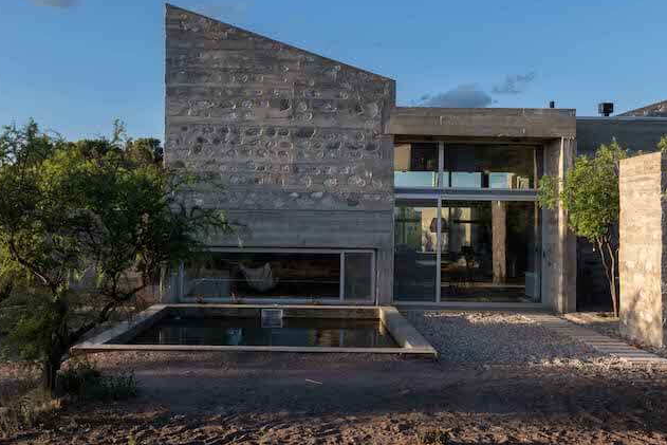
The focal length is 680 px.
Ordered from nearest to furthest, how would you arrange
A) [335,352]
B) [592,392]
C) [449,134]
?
[592,392]
[335,352]
[449,134]

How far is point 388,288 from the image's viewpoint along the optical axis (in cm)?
1742

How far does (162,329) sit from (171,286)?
302 centimetres

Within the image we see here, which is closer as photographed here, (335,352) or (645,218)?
(335,352)

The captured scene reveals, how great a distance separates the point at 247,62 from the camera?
17.1 m

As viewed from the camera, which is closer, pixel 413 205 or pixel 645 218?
pixel 645 218

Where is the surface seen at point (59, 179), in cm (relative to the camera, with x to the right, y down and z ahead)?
(-283, -45, 691)

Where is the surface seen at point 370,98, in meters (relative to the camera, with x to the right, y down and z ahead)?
(0.91, -3.18, 17.50)

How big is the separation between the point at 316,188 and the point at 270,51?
367 cm

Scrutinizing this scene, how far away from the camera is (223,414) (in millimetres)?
6819

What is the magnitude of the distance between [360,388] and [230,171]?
398 inches

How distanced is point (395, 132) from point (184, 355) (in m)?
9.58

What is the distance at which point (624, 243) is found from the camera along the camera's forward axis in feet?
43.0

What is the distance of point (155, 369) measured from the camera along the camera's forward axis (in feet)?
29.6

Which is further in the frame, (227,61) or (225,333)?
(227,61)

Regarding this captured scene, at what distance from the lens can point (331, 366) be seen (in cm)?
932

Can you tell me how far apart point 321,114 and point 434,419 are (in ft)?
38.1

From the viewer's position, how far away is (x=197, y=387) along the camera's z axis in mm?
7985

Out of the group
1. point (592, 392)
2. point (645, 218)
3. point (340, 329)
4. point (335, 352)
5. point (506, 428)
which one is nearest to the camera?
point (506, 428)

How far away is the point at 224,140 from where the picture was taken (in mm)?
17158

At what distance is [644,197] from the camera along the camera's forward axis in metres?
12.1

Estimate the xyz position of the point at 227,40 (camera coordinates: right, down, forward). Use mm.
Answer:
(-2703, -4606, 17080)

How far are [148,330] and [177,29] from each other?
8044 mm
